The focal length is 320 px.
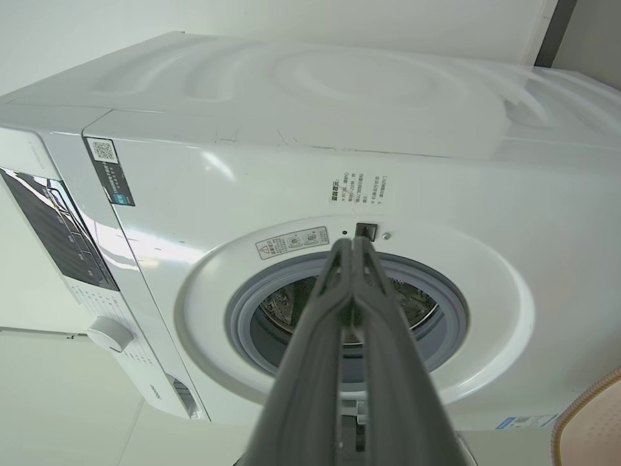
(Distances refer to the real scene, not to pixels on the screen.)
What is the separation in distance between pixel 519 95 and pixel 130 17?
0.805 metres

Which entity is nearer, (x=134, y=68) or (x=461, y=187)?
(x=461, y=187)

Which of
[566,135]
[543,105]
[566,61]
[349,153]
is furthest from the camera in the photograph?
[566,61]

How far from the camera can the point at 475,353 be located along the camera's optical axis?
48.2cm

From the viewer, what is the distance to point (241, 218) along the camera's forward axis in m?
0.314

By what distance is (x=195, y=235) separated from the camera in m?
0.334

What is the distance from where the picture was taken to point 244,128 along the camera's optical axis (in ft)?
0.943

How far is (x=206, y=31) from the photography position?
72.9cm

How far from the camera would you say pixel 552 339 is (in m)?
0.415

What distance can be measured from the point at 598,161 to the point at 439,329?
32.6cm

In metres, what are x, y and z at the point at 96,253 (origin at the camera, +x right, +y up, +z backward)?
(-0.229, -0.022, -0.369)

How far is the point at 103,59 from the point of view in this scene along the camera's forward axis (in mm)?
450

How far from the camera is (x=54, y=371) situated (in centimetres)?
132.6

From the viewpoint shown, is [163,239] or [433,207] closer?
[433,207]

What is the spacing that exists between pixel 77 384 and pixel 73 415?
0.391 ft

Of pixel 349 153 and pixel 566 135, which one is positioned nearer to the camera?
pixel 349 153

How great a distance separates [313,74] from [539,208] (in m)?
0.344

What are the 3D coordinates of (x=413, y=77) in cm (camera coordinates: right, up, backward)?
(15.8, 24.2, -47.8)

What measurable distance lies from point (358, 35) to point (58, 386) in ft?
5.167

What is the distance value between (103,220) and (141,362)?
0.297 meters

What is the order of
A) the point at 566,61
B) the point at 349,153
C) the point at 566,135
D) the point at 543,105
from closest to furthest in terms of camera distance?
the point at 349,153 → the point at 566,135 → the point at 543,105 → the point at 566,61

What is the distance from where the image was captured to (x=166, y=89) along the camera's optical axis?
358 mm

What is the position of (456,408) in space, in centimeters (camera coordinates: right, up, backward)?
(26.7, -32.3, -56.1)
